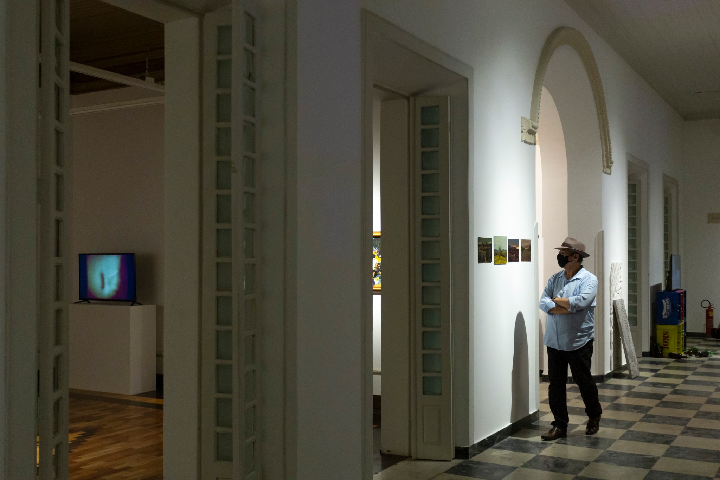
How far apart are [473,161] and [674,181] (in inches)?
441

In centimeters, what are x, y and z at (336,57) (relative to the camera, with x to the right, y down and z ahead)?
(-14, -113, 417)

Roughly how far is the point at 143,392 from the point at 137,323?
0.99 metres

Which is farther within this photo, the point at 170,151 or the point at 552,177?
the point at 552,177

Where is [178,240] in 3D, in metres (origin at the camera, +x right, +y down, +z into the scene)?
(-0.98, 0.00, 3.65)

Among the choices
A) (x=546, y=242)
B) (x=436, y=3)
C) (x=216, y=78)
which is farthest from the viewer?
(x=546, y=242)

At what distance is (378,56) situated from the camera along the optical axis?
16.6ft

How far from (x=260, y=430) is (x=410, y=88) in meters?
3.37

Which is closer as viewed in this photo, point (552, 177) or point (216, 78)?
point (216, 78)

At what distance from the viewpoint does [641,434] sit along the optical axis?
261 inches

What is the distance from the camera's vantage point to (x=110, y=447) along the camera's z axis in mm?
6613

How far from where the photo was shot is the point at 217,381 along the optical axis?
3598mm

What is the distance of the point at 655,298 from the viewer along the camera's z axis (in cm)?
1341

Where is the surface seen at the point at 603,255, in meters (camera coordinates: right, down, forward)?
(3.48, 0.22, 9.64)

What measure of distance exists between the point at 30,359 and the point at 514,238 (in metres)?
5.08

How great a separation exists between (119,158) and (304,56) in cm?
747

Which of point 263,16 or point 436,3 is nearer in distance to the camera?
point 263,16

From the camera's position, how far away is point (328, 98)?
4.08 metres

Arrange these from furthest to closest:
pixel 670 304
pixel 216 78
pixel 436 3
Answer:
1. pixel 670 304
2. pixel 436 3
3. pixel 216 78

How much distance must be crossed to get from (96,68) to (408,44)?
4738 mm

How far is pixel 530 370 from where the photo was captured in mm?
6996

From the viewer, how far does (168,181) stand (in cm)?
368

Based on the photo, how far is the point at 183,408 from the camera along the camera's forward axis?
3648 millimetres
